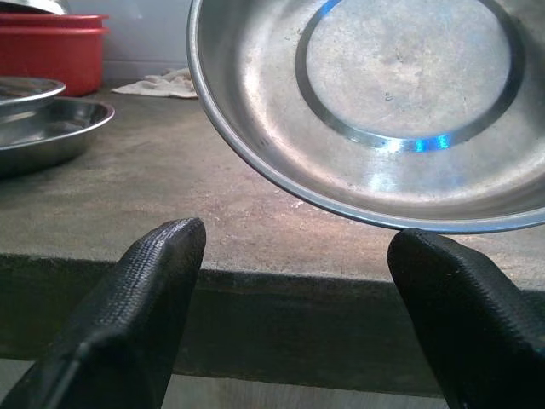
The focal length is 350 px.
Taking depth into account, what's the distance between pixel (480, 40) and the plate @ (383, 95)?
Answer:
My estimate is 0.045m.
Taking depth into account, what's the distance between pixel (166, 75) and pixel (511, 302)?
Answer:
My estimate is 0.669m.
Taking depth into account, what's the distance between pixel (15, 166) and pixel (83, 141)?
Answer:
My estimate is 0.046m.
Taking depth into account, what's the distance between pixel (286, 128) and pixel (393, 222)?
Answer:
My estimate is 0.068m.
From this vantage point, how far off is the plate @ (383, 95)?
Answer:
It's roughly 0.147m from the lens.
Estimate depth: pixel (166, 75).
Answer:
Around 0.634m.
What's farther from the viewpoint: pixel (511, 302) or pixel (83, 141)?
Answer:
Pixel (83, 141) is the more distant one.
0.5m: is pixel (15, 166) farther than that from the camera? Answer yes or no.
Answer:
No.
